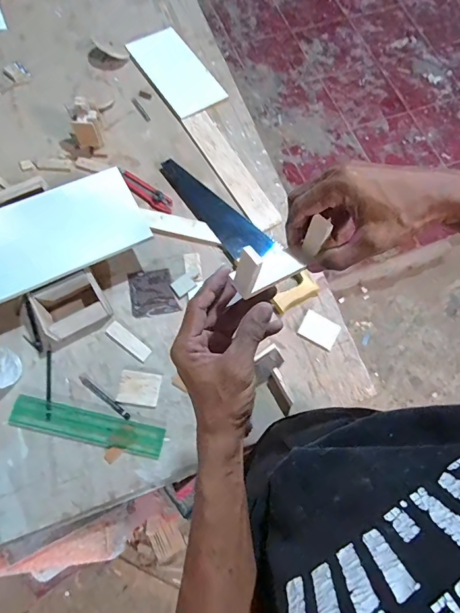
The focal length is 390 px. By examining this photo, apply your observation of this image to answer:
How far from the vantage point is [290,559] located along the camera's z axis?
290 millimetres

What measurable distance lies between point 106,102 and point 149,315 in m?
0.525

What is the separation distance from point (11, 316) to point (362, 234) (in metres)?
0.632

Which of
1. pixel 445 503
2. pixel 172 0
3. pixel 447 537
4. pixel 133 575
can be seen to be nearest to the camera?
pixel 447 537

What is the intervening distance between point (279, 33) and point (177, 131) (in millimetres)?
1380

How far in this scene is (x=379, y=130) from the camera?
5.526 feet

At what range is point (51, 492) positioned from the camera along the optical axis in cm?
62.6

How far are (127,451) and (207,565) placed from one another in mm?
365

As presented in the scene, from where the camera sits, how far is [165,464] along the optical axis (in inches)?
25.55

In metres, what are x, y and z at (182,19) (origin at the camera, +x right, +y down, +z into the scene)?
(-0.122, -0.733, 0.992)

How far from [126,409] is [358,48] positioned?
6.590ft

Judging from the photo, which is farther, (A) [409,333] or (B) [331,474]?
(A) [409,333]

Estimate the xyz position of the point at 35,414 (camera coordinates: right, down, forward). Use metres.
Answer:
(-0.327, 0.182, 0.652)

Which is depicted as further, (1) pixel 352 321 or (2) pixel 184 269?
(1) pixel 352 321

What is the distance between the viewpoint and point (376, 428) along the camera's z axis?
368mm

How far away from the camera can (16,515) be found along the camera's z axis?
2.019ft

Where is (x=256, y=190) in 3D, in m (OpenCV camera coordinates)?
(0.056, -0.250, 0.839)

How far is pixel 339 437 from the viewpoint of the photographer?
0.376 meters

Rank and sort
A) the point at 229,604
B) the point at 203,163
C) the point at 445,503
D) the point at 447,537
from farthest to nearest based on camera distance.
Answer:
the point at 203,163, the point at 229,604, the point at 445,503, the point at 447,537

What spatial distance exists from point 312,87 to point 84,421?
5.696 ft

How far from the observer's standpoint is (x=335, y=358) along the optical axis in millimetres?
735

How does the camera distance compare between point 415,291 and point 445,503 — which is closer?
point 445,503

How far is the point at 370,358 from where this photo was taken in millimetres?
1488
